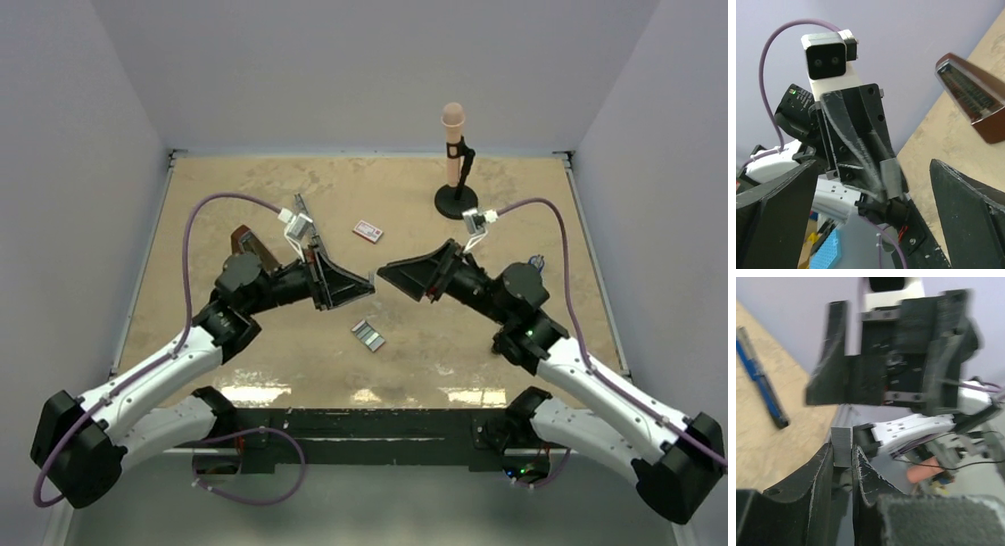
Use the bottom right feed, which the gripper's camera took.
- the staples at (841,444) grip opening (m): 0.011
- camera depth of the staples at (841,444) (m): 0.137
